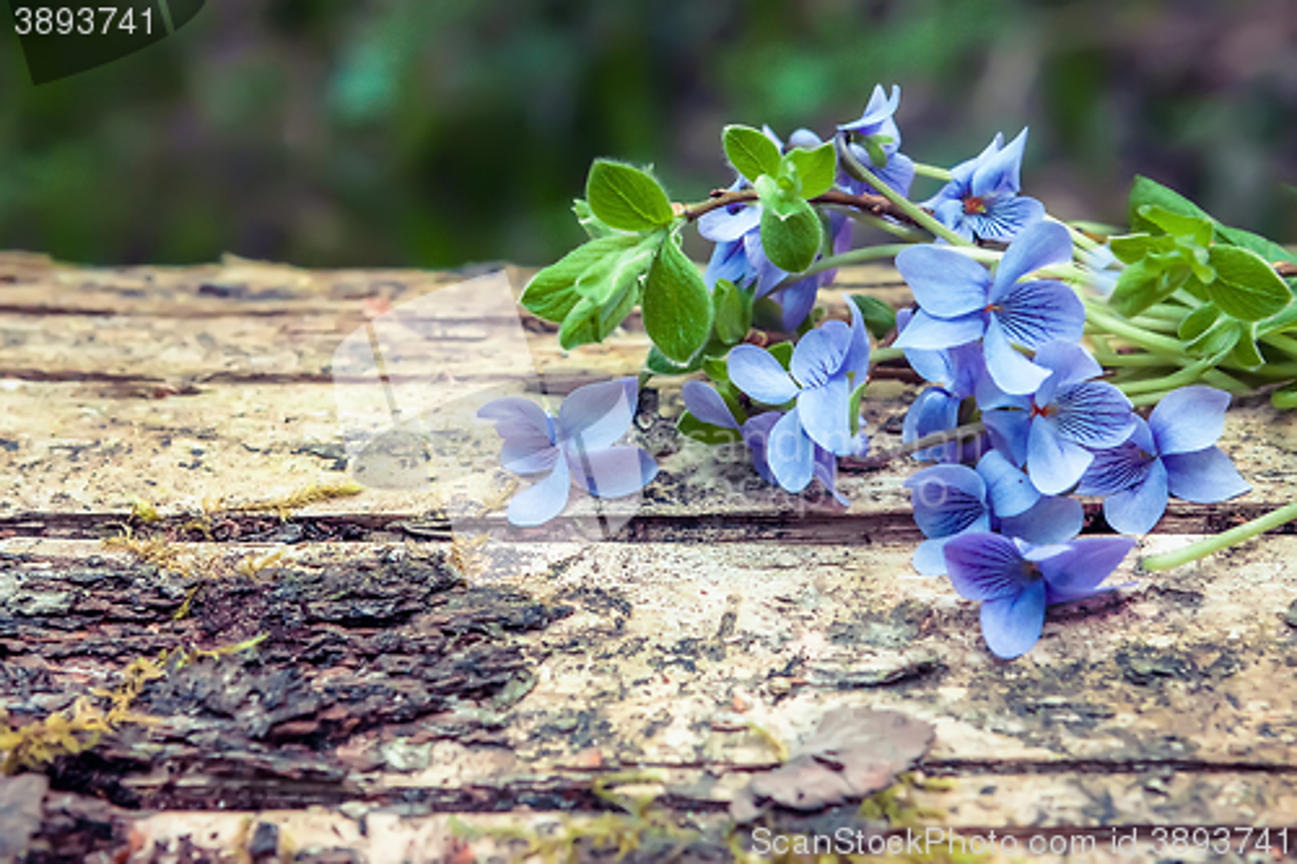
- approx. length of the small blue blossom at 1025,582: 0.02m
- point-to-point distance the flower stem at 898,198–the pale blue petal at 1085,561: 0.05m
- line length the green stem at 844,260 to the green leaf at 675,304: 0.04m
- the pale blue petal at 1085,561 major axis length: 0.01m
